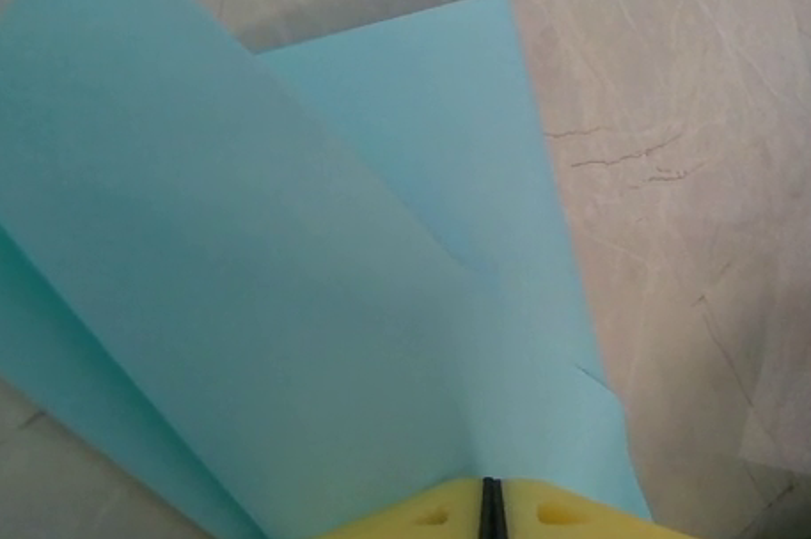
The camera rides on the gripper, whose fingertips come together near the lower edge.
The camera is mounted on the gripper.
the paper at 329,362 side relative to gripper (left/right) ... left
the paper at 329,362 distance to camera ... 7.8 centimetres
